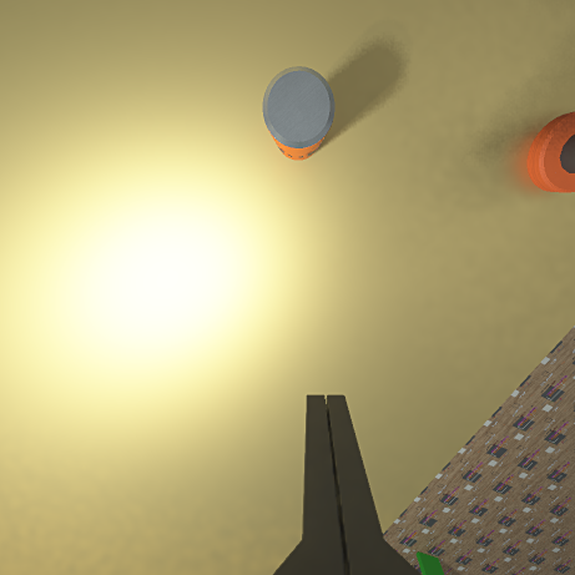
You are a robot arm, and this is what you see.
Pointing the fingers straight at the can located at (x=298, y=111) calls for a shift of 1.0 centimetres to the left and 13.0 centimetres up.
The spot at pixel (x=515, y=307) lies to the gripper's right.
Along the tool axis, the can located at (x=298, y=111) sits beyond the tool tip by 13.9 centimetres.
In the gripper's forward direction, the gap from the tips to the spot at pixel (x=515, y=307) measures 27.5 centimetres.
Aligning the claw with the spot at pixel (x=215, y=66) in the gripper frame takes 10.4 centimetres to the left and 20.3 centimetres up.
